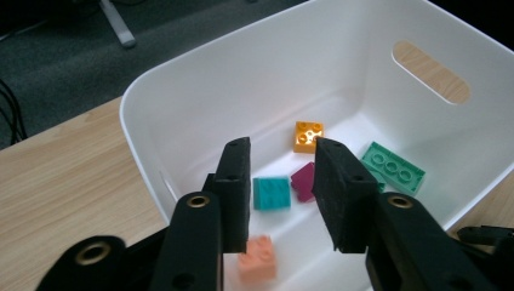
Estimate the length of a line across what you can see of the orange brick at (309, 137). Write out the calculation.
Actual size ≈ 3.6 cm
Endpoints: (309, 121), (309, 153)
Size in pixels = 153 − 121 = 32 px
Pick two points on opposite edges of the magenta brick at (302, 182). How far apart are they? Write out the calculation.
Actual size ≈ 3.6 cm
Endpoints: (301, 201), (303, 166)
Size in pixels = √((303 − 301)² + (201 − 166)²) = 35 px
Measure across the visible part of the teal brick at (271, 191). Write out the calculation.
Actual size ≈ 3.2 cm
Endpoints: (271, 177), (273, 210)
Size in pixels = √((273 − 271)² + (210 − 177)²) = 33 px
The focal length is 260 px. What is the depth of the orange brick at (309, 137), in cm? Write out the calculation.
Depth = focal length × actual size ÷ size in pixels = 260 × 3.6 ÷ 32 = 29.2 cm
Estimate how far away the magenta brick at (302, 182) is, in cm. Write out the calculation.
Depth = focal length × actual size ÷ size in pixels = 260 × 3.6 ÷ 35 = 26.7 cm
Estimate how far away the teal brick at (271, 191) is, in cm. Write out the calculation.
Depth = focal length × actual size ÷ size in pixels = 260 × 3.2 ÷ 33 = 25.2 cm
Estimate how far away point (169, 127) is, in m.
0.222
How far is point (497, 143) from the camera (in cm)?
20.7
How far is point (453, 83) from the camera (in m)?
0.370
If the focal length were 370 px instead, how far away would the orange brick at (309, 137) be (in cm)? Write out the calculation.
Depth = focal length × actual size ÷ size in pixels = 370 × 3.6 ÷ 32 = 41.6 cm
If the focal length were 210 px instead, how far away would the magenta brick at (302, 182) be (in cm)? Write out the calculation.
Depth = focal length × actual size ÷ size in pixels = 210 × 3.6 ÷ 35 = 21.6 cm
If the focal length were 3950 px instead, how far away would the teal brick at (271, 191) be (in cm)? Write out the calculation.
Depth = focal length × actual size ÷ size in pixels = 3950 × 3.2 ÷ 33 = 383.0 cm
